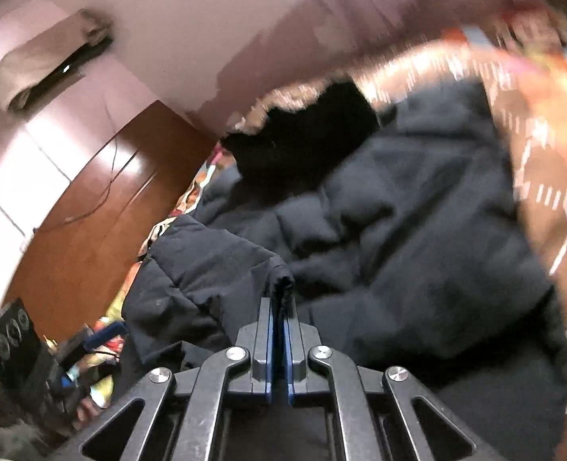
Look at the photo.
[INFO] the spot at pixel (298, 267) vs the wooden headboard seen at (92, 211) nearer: The spot at pixel (298, 267)
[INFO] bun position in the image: Not visible
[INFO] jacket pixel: (400, 223)
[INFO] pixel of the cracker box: No cracker box in view
